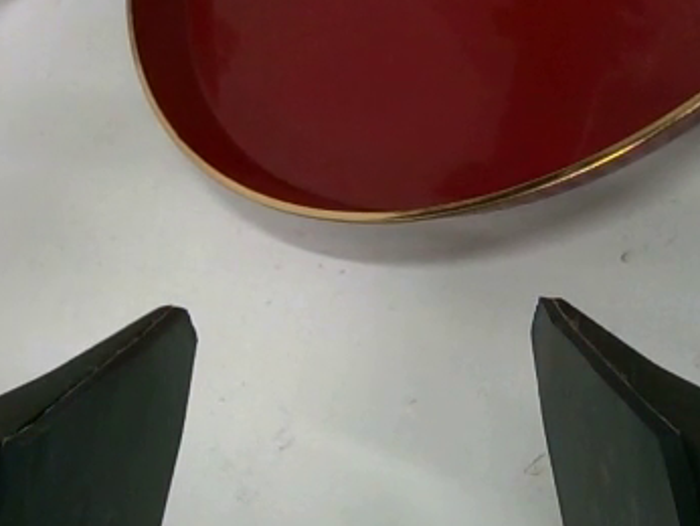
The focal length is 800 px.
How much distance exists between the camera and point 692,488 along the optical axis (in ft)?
0.240

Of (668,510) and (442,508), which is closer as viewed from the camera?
(668,510)

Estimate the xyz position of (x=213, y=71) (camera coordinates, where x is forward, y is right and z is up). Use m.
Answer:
(0.320, -0.055, 0.077)

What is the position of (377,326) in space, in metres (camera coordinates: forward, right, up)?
(0.250, 0.009, -0.020)

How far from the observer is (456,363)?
0.232 metres

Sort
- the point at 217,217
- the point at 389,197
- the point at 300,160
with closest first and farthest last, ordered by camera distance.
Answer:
the point at 389,197
the point at 300,160
the point at 217,217

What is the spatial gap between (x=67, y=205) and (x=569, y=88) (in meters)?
0.232

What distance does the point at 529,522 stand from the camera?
0.684 feet

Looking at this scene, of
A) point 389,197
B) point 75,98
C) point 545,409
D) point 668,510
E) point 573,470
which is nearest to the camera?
point 668,510

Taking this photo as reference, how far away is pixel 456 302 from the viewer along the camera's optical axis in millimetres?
237

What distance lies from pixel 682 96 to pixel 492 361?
0.293 feet

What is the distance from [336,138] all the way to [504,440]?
4.56 inches

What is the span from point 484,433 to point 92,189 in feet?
0.703

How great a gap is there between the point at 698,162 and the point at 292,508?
6.18 inches

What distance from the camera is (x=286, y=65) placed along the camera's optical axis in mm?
297

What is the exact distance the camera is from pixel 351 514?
23.9 centimetres

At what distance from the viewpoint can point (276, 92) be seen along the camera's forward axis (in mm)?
296

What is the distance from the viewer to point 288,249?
0.917 ft

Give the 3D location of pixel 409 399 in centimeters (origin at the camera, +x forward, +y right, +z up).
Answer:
(23.7, 1.8, -4.0)

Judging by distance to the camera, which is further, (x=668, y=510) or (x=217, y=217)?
(x=217, y=217)

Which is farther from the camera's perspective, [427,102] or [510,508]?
[427,102]

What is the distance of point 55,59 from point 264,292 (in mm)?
200

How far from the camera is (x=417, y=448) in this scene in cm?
23.2
